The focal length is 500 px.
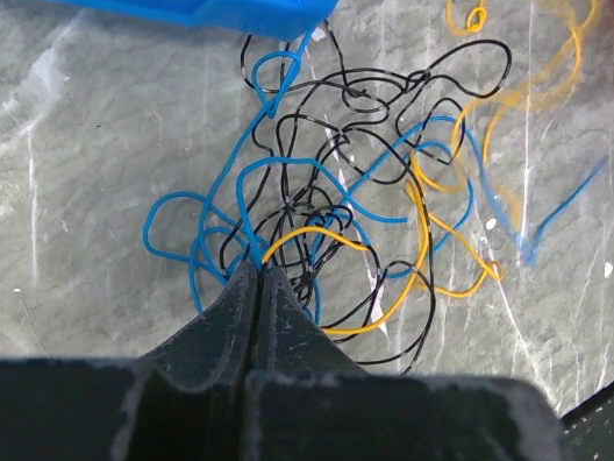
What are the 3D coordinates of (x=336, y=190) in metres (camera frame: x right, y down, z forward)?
(0.014, -0.020, 0.244)

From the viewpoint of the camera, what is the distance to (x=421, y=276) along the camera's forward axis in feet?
0.881

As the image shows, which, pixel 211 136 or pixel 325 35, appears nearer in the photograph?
pixel 211 136

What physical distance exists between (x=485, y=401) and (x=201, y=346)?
0.201ft

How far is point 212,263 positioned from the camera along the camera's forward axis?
21.8cm

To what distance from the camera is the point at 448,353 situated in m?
0.278

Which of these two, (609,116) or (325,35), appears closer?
(325,35)

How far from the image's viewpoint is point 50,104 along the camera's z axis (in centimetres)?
18.8

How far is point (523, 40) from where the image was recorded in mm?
295

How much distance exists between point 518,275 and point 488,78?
0.114 meters

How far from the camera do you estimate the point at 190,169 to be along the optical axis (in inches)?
8.37

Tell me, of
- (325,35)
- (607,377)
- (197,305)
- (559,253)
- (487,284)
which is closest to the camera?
(197,305)

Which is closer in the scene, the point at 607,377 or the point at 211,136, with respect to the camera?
the point at 211,136

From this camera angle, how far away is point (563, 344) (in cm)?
31.8

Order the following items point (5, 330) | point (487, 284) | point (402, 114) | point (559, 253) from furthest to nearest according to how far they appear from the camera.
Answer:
point (559, 253), point (487, 284), point (402, 114), point (5, 330)

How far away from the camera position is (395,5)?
255 millimetres

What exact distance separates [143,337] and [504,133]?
0.223m

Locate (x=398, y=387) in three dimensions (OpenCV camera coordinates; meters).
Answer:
(0.006, 0.010, 0.034)

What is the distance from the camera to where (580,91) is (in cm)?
31.7

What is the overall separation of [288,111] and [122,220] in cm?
8.9

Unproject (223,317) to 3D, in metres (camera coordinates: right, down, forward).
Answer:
(-0.017, 0.017, 0.101)

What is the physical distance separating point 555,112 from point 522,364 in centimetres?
15.3

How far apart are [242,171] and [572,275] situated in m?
0.224
